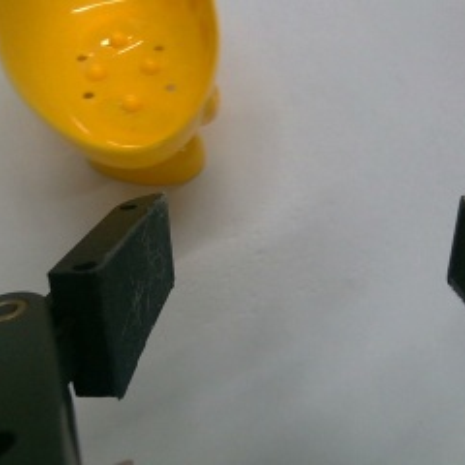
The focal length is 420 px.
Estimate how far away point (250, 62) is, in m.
0.220
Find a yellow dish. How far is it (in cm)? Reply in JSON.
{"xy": [109, 61], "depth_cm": 15.3}
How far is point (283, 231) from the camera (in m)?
0.178
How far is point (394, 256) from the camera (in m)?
0.182
